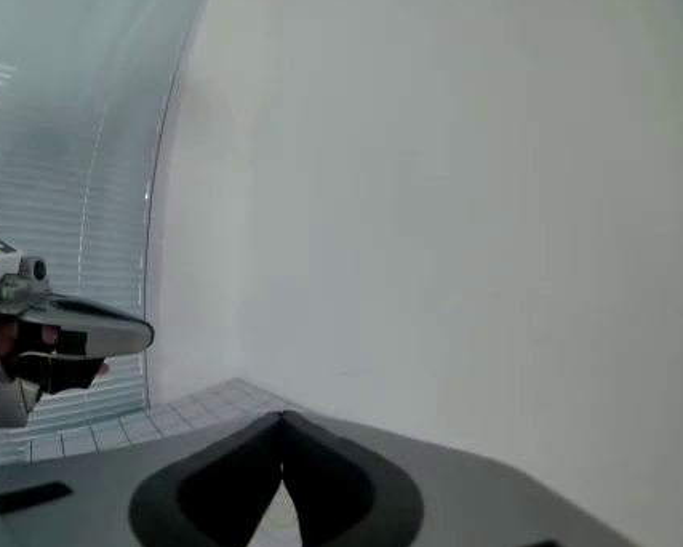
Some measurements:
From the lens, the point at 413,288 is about 47.1 centimeters away.
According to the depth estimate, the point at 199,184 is 56.1 centimeters from the camera.
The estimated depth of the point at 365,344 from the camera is 50.2 centimeters.
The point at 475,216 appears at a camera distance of 43.1 centimeters.
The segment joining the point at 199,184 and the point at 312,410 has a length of 66.4 centimeters.
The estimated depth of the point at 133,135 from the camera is 40.8 centimeters.
